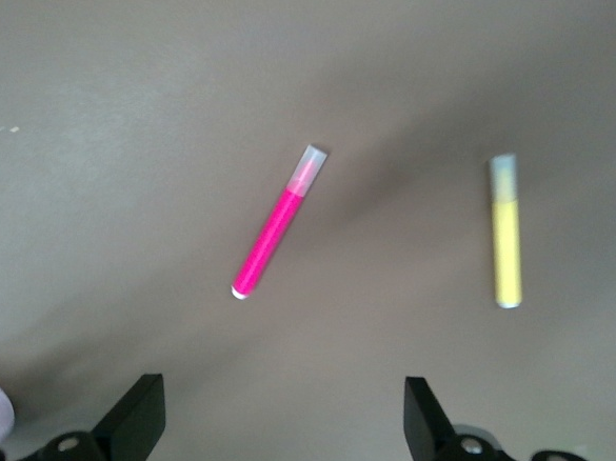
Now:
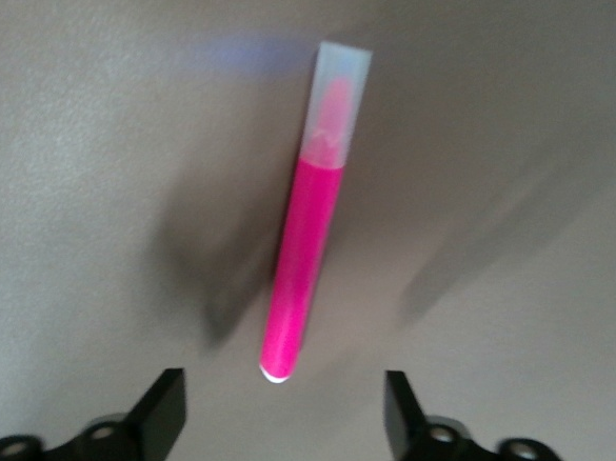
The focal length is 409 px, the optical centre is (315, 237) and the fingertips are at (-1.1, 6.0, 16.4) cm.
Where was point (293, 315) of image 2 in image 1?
[261, 257]
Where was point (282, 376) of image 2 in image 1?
[246, 293]
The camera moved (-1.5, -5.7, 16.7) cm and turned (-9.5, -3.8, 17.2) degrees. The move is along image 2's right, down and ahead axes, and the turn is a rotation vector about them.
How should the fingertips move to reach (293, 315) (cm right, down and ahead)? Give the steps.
In image 1: (261, 257)
Lens distortion: small
Without the rotation = (261, 257) rotated by (9.5, 3.8, -17.2) degrees = (286, 201)
Disparity in y = 201 - 315 = -114 px
Pixels from centre = 201 - 237 = -36 px
Depth = (focal length * move down - pixels from centre * move ahead) / disparity = (409 * (-5.7) - (-36) * 16.7) / (-114) = (-2331.3 - (-601.2)) / (-114) = -1730.1 / (-114) = 15.2 cm
Right of the camera = (x - centre x) * depth / focal length = (293 - 315) * 15.2 / 409 = -0.8 cm
Down from the camera = (y - centre y) * depth / focal length = (315 - 237) * 15.2 / 409 = 2.9 cm
From the fingertips = (right, down, depth) - fingertips = (-0.8, 2.9, 15.2) - (-1.1, 6.0, 16.4) = (0.3, -3.1, -1.2) cm
Between the fingers? no
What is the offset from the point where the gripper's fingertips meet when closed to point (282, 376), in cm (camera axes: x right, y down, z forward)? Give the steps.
In image 1: (246, 293)
Lens distortion: small
Without the rotation = (246, 293) rotated by (9.5, 3.8, -17.2) degrees = (283, 239)
Disparity in y = 239 - 376 = -137 px
Pixels from centre = 239 - 237 = 2 px
Depth = (focal length * move down - pixels from centre * move ahead) / disparity = (409 * (-5.7) - 2 * 16.7) / (-137) = (-2331.3 - 33.4) / (-137) = -2364.7 / (-137) = 17.3 cm
Right of the camera = (x - centre x) * depth / focal length = (282 - 315) * 17.3 / 409 = -1.4 cm
Down from the camera = (y - centre y) * depth / focal length = (376 - 237) * 17.3 / 409 = 5.9 cm
From the fingertips = (right, down, depth) - fingertips = (-1.4, 5.9, 17.3) - (-1.1, 6.0, 16.4) = (-0.3, -0.1, 0.9) cm
Between the fingers? maybe
